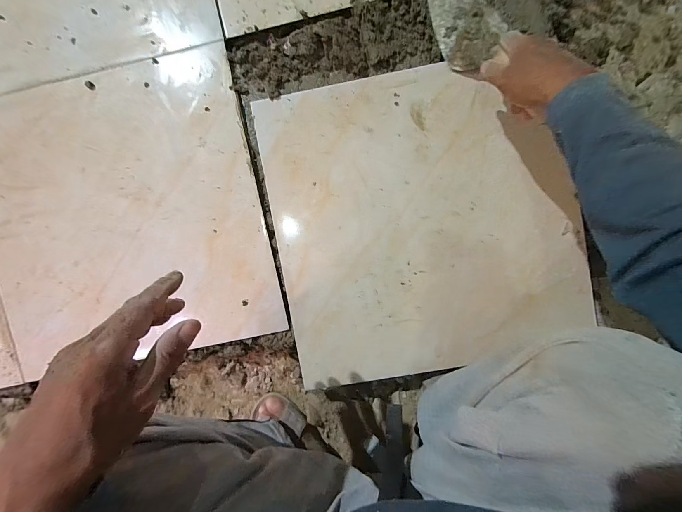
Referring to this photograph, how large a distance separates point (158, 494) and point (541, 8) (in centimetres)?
80.2

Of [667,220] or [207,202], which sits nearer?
[667,220]

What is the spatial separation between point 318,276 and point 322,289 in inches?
0.86

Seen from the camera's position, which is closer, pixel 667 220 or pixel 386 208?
pixel 667 220

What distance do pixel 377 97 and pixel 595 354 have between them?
0.442 meters

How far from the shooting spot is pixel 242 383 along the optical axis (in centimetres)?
57.2

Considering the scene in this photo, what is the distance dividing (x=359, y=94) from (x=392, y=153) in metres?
0.111

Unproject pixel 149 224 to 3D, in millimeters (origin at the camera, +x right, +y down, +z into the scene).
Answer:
(-333, -56, 500)

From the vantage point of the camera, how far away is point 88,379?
0.185 m

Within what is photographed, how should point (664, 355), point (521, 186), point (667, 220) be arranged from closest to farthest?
point (664, 355), point (667, 220), point (521, 186)

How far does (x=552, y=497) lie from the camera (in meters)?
0.187

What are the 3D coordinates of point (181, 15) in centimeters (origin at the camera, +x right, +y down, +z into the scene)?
(-27.0, -40.7, 48.7)

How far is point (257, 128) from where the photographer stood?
0.483 m

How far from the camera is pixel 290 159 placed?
1.571ft

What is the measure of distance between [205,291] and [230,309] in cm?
5.3

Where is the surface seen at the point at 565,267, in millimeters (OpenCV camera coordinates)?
(368, 19, 471)

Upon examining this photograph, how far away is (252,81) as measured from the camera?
489 millimetres

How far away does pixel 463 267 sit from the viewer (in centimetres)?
47.7

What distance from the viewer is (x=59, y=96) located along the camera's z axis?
1.616 ft

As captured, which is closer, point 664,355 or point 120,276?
point 664,355

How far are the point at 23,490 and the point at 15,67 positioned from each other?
0.674 m

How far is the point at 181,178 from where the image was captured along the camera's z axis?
0.499 meters

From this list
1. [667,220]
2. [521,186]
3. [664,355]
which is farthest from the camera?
[521,186]
